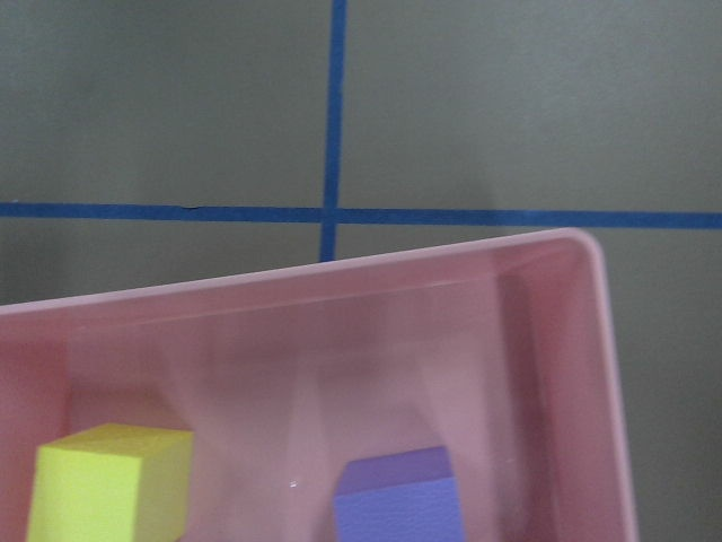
Can you tell how far the spot at pixel (511, 334) is from the camera?
=> Roughly 32.1 cm
Tell me if the spot at pixel (276, 356) is beyond 40 cm from the camera. True or false?
=> False
How far away from the viewer does the yellow block @ (106, 484) sit?
=> Roughly 26.8 cm
How far into the scene is the purple block @ (402, 498), counting from the camera?
=> Roughly 25.3 cm
